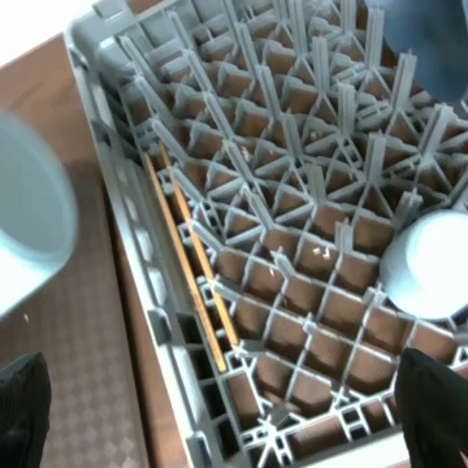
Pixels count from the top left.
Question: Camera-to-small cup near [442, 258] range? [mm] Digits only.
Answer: 268

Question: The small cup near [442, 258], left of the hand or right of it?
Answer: right

